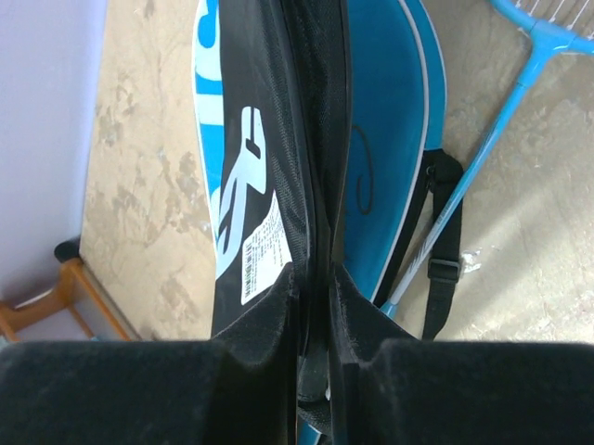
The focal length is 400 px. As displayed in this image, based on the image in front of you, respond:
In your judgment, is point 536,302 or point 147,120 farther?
point 147,120

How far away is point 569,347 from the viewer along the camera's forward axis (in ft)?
0.108

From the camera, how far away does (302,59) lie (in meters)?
0.127

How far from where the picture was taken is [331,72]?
0.127 meters

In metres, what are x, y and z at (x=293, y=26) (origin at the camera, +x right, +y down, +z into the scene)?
(-0.001, -0.061, 0.127)

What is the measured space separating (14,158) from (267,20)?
578mm

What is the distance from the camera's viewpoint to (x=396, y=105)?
271 mm

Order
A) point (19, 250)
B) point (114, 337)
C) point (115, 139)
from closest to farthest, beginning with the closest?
point (115, 139), point (19, 250), point (114, 337)

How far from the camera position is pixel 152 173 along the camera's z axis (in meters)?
0.528

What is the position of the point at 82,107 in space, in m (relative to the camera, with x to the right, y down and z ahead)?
(-0.298, -0.160, 0.576)

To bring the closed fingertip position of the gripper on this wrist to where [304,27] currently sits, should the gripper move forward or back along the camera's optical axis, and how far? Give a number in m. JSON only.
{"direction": "back", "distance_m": 0.022}

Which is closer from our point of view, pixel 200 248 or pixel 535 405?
pixel 535 405

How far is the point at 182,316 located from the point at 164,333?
0.309 ft

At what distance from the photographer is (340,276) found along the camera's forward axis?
0.407 ft

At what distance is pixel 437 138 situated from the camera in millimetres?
265

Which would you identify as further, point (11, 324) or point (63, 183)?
point (11, 324)

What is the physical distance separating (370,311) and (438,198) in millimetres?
205

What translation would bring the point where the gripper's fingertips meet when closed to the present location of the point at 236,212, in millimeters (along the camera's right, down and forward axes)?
(-40, -23, 77)

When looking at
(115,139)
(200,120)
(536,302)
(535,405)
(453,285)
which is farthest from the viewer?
(115,139)

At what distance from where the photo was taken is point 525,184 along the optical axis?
247 mm

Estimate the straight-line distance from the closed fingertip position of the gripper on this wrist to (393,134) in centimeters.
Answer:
16.4

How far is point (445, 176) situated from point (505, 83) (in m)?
0.068

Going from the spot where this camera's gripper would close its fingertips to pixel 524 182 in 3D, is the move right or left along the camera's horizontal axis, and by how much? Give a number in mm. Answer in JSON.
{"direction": "right", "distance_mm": 138}

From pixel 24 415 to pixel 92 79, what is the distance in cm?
60.5

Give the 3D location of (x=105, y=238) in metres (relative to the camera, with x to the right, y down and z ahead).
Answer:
(-0.325, 0.028, 0.702)

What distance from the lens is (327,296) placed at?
0.389ft

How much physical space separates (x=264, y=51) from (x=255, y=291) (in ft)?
0.349
